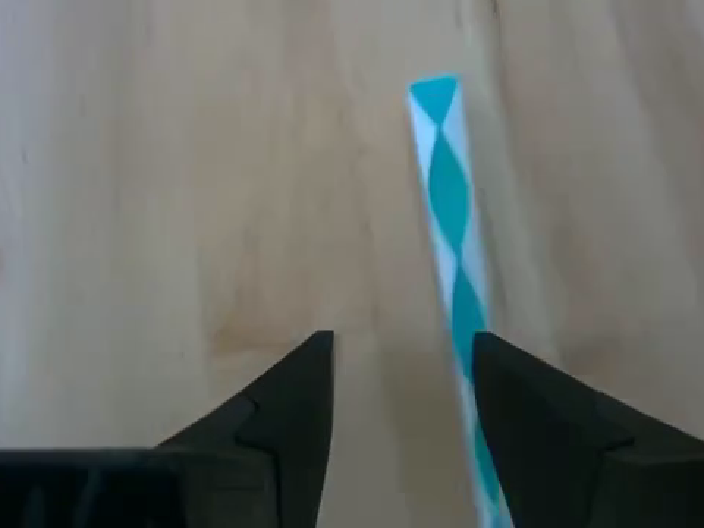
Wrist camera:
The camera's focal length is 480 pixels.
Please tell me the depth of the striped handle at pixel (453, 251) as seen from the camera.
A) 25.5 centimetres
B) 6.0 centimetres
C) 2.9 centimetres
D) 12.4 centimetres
D
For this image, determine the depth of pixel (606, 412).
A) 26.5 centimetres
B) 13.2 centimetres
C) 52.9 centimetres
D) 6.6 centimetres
D
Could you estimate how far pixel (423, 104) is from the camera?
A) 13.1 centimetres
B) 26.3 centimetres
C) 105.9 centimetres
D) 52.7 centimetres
A
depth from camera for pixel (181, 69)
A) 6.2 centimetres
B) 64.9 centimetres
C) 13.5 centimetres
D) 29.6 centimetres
C
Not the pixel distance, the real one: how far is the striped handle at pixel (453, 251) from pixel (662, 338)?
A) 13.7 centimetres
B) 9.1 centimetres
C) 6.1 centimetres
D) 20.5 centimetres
C
